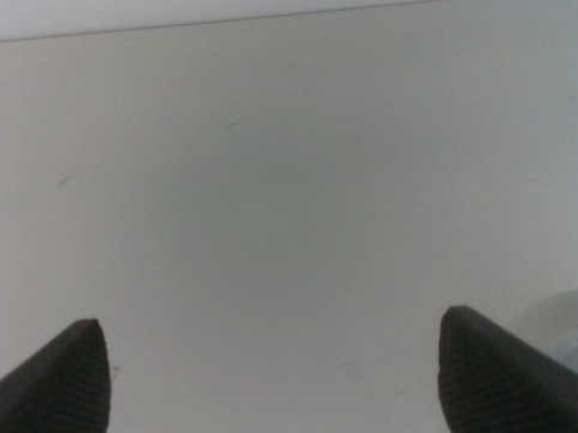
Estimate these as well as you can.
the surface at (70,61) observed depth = 20.2 in
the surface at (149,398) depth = 15.4 in
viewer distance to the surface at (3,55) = 19.9 in
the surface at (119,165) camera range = 18.6 in
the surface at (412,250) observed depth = 18.6 in
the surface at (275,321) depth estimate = 16.9 in
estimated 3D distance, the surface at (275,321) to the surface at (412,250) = 5.3 in
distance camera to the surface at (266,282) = 17.4 in
